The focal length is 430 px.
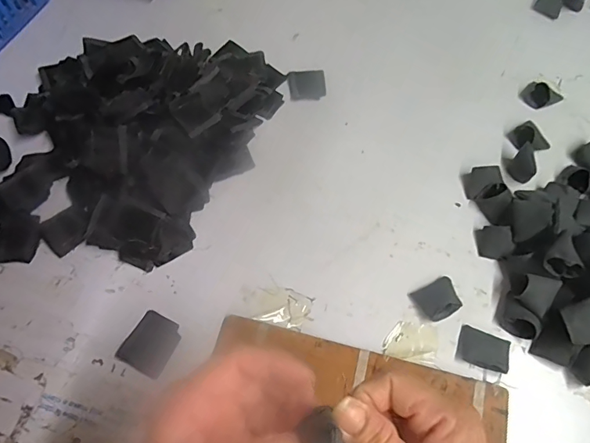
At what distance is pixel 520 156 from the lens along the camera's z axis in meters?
0.507

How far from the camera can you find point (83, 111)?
49.0 cm

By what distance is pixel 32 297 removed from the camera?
1.508 feet

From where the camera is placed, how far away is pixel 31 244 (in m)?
0.476

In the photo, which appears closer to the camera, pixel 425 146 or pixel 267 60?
pixel 425 146

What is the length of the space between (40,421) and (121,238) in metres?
0.189

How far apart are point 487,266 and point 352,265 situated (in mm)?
147

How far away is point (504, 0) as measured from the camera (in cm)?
66.5

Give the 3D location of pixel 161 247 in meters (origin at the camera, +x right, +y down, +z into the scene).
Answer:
(-0.146, 0.029, 0.468)

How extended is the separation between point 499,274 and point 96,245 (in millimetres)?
443

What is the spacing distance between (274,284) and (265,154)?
0.544 feet

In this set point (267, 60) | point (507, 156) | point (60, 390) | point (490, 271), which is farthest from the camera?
point (267, 60)

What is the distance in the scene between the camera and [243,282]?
46.2 cm

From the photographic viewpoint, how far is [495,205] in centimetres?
47.5

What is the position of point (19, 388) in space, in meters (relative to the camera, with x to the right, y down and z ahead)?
(-0.270, 0.164, 0.419)

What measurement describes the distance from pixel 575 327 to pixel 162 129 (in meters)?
0.465

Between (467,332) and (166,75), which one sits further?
(166,75)

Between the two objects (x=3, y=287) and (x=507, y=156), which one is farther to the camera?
(x=507, y=156)

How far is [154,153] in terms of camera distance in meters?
0.479

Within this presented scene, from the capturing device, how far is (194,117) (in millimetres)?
499

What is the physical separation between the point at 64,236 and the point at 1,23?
383 mm

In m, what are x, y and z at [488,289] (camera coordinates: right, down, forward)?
(0.205, 0.072, 0.453)

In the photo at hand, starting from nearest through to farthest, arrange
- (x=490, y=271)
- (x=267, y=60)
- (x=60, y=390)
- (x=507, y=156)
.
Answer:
(x=60, y=390) < (x=490, y=271) < (x=507, y=156) < (x=267, y=60)
